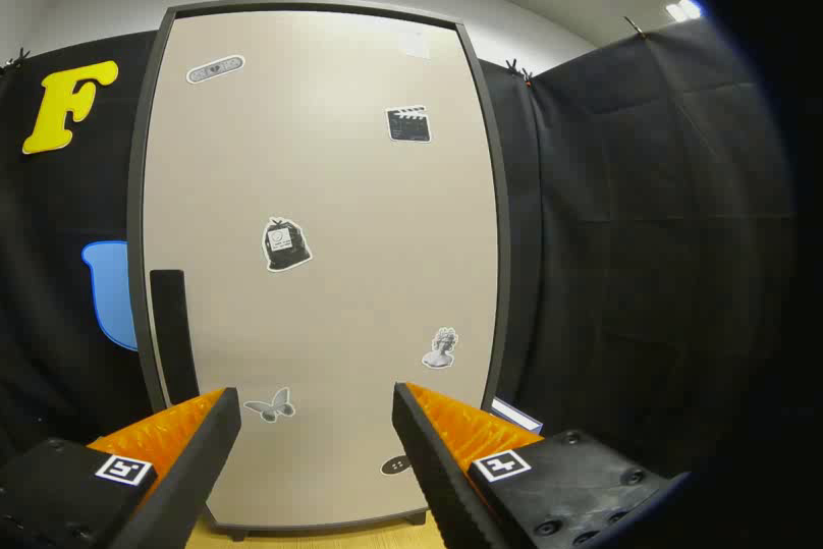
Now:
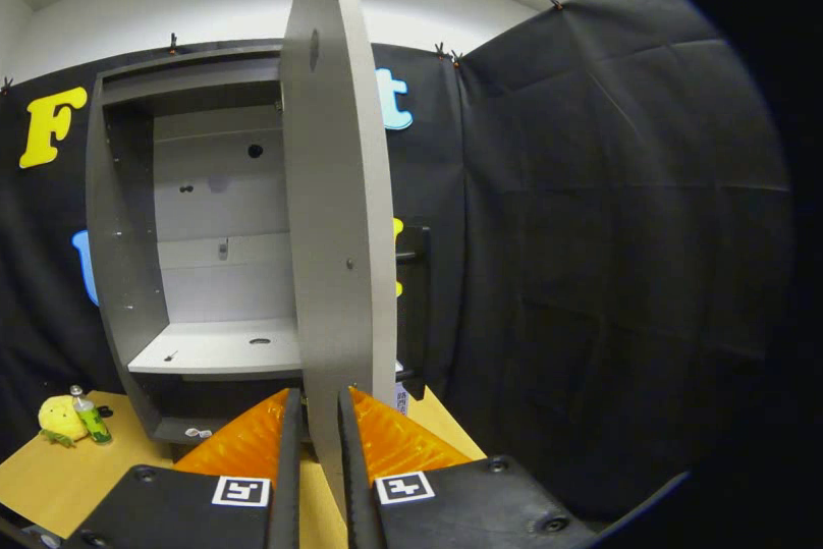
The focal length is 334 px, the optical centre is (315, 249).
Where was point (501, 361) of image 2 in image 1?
[567, 399]
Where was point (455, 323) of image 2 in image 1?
[525, 361]
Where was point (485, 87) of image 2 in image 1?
[563, 110]
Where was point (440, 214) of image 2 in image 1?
[518, 243]
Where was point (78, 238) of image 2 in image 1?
[91, 248]
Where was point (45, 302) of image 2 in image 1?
[41, 324]
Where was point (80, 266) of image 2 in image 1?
[91, 282]
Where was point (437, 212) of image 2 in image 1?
[516, 240]
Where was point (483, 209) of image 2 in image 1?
[562, 238]
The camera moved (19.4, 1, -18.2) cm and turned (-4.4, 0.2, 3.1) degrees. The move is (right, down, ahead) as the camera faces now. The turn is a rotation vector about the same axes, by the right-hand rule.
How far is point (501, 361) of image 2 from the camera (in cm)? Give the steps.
In image 1: (567, 399)
Lens distortion: too large to triangulate
Estimated depth ≈ 94.7 cm
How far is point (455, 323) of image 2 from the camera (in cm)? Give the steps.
In image 1: (525, 361)
Lens distortion: too large to triangulate
Estimated depth ≈ 106.2 cm
